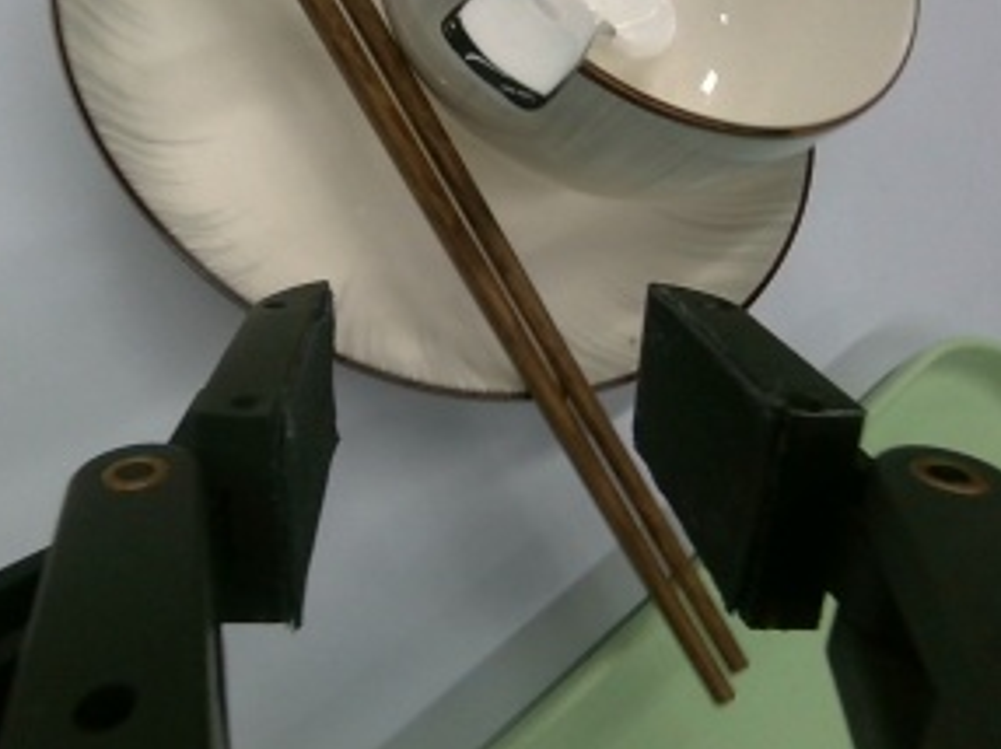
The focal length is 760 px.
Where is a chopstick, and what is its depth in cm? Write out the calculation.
Position in the image: (502, 288)
Edges: (483, 311), (531, 282)
Apparent span = sqrt((531 - 483)^2 + (311 - 282)^2) = 56 px
Physical span ≈ 1.1 cm
Distance = focal length * physical span / apparent span = 760 * 1.1 / 56 = 14.9 cm
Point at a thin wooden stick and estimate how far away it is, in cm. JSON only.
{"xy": [323, 5], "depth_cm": 14.2}
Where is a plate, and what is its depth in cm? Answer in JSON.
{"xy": [236, 134], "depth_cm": 17.4}
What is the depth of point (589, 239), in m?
0.188
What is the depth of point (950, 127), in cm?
25.4
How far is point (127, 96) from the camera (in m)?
0.159
